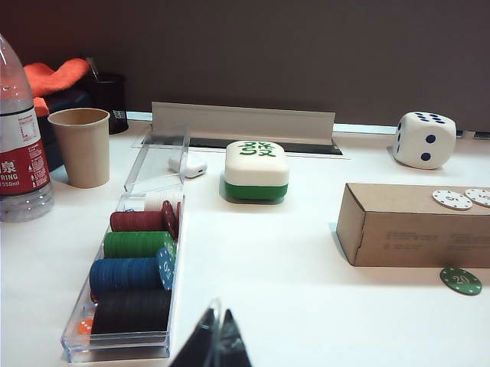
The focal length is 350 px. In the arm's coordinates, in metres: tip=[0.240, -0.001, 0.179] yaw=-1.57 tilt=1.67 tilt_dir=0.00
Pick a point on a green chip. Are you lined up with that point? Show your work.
Green chip: at (459, 280)
Going straight down, the gripper lands: below the image
Error right in the image ≈ 0.223 m
Error up in the image ≈ 0.217 m
Image right, in the arm's axes = (cos(yaw), sin(yaw)) = (cos(-1.57), sin(-1.57)) = (0.001, -1.000)
Image up, in the arm's axes = (-sin(yaw), cos(yaw)) = (1.000, 0.001)
Move = error right × image right + error up × image up = 0.223 × (0.001, -1.000) + 0.217 × (1.000, 0.001) = (0.217, -0.223) m
New position = tip + move = (0.240, -0.001) + (0.217, -0.223) = (0.457, -0.224) m
Length of the move = √(0.217² + (-0.223)²) = 0.311 m
Lined up (within 0.02 m)? 0.311 ≥ 0.02, so no
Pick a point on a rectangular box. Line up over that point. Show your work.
Rectangular box: at (417, 223)
Going straight down, the gripper lands: below the image
Error right in the image ≈ 0.175 m
Error up in the image ≈ 0.233 m
Image right, in the arm's axes = (cos(yaw), sin(yaw)) = (cos(-1.57), sin(-1.57)) = (0.001, -1.000)
Image up, in the arm's axes = (-sin(yaw), cos(yaw)) = (1.000, 0.001)
Move = error right × image right + error up × image up = 0.175 × (0.001, -1.000) + 0.233 × (1.000, 0.001) = (0.233, -0.175) m
New position = tip + move = (0.240, -0.001) + (0.233, -0.175) = (0.473, -0.176) m
Length of the move = √(0.233² + (-0.175)²) = 0.291 m
Lined up before the move (within 0.02 m)? 0.291 ≥ 0.02, so no
